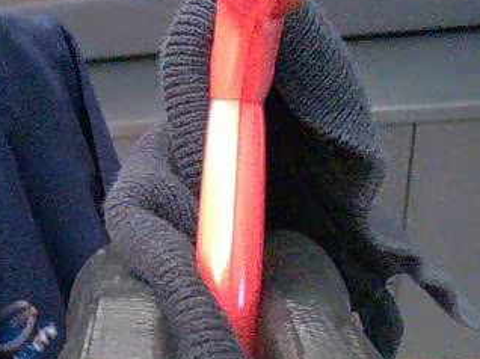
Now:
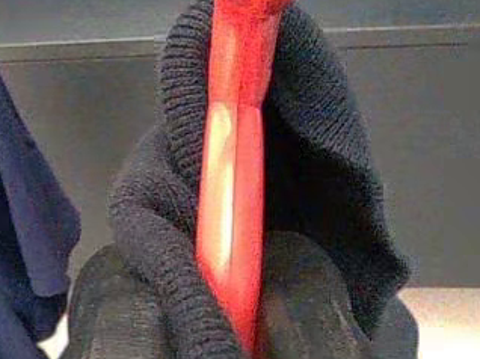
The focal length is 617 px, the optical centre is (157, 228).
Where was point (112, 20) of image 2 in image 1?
hidden
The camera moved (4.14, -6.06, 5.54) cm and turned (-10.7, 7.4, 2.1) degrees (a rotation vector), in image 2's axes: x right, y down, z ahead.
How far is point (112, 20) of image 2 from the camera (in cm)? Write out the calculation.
Same point in image 1: hidden, so can't triangulate
Estimated depth ≈ 49.7 cm
